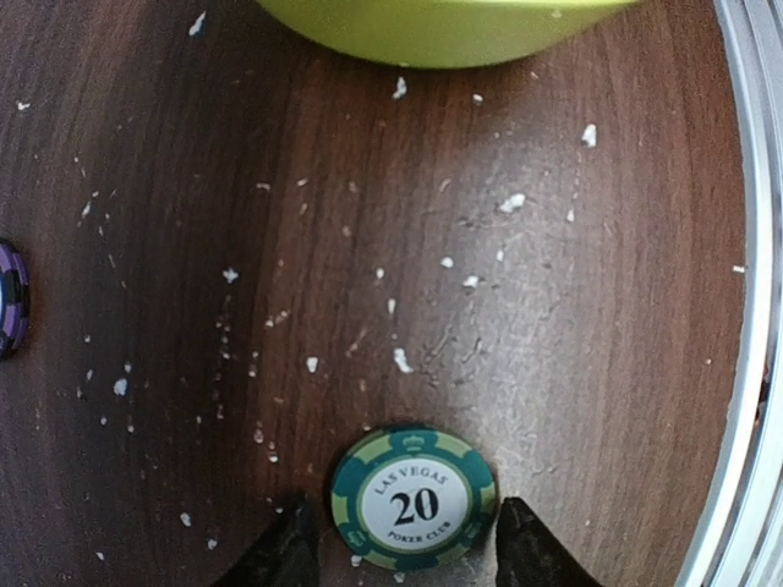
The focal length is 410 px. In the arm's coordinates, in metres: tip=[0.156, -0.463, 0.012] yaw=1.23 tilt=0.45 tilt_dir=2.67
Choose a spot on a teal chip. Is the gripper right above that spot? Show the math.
Teal chip: at (414, 492)
Where the gripper would land: (406, 519)
Gap right in the picture ≈ 0.002 m
Gap up in the picture ≈ 0.009 m
Picture right, in the arm's axes = (cos(yaw), sin(yaw)) = (cos(1.23), sin(1.23)) = (0.334, 0.942)
Picture up, in the arm's axes = (-sin(yaw), cos(yaw)) = (-0.942, 0.334)
Move = gap right × picture right + gap up × picture up = 0.002 × (0.334, 0.942) + 0.009 × (-0.942, 0.334) = (-0.008, 0.005) m
New position = tip + move = (0.156, -0.463) + (-0.008, 0.005) = (0.148, -0.458) m
Length of the move = √((-0.008)² + 0.005²) = 0.009 m
Lined up (within 0.02 m)? 0.009 < 0.02, so yes
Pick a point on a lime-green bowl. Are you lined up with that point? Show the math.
Lime-green bowl: at (417, 33)
Where the gripper would land: (406, 519)
Gap right in the picture ≈ 0.000 m
Gap up in the picture ≈ 0.100 m
Picture right, in the arm's axes = (cos(yaw), sin(yaw)) = (cos(1.23), sin(1.23)) = (0.334, 0.942)
Picture up, in the arm's axes = (-sin(yaw), cos(yaw)) = (-0.942, 0.334)
Move = gap right × picture right + gap up × picture up = 0.000 × (0.334, 0.942) + 0.100 × (-0.942, 0.334) = (-0.094, 0.033) m
New position = tip + move = (0.156, -0.463) + (-0.094, 0.033) = (0.062, -0.430) m
Length of the move = √((-0.094)² + 0.033²) = 0.100 m
Lined up (within 0.02 m)? 0.100 ≥ 0.02, so no
